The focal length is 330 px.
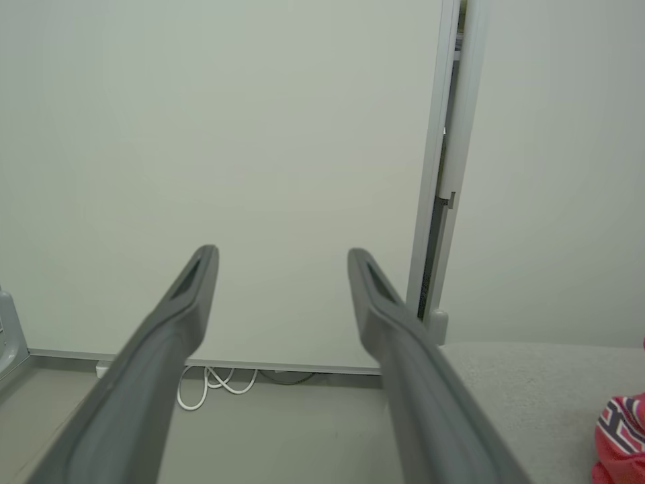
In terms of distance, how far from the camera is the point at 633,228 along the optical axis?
67.9 centimetres

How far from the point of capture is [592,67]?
58.3 centimetres

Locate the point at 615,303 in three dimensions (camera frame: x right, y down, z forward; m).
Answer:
(0.616, 0.130, 0.736)

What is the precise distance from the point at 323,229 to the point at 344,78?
28.2 centimetres

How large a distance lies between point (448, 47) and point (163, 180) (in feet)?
1.89

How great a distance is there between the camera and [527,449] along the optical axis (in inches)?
11.85

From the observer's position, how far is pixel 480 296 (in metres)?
0.74

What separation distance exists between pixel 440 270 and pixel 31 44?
0.92m

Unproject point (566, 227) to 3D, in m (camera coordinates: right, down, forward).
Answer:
(0.475, -0.028, 0.682)

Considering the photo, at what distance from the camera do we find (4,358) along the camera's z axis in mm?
705

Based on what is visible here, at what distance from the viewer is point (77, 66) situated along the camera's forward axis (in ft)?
1.82

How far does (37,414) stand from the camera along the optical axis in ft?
2.18

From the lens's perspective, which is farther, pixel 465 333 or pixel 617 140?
pixel 465 333

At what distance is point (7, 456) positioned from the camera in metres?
0.57

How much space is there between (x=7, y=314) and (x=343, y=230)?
0.84 m

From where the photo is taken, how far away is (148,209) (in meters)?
0.65

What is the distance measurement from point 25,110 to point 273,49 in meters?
0.51

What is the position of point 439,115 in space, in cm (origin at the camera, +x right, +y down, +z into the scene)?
(20.9, -22.8, 61.4)

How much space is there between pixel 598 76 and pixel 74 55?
36.90 inches
